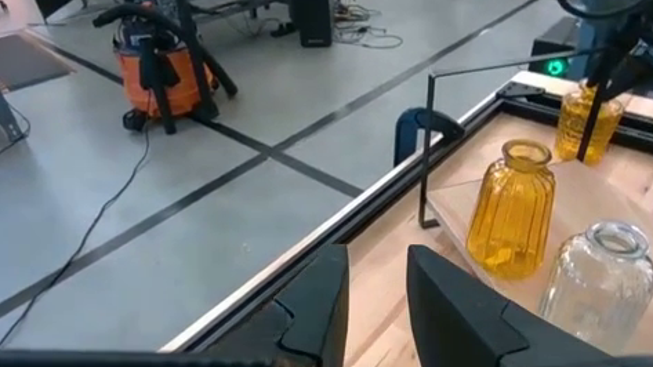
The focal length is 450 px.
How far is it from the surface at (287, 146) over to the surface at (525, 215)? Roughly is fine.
Somewhere around 2.0m.

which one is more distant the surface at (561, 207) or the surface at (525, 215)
That would be the surface at (561, 207).

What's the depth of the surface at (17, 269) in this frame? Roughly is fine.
I'd estimate 1.7m.

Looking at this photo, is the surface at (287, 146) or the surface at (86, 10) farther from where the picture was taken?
The surface at (86, 10), I'd say.

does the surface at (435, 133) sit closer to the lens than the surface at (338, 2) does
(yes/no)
yes

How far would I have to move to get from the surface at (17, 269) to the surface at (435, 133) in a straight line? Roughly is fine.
I'd say 1.7m.

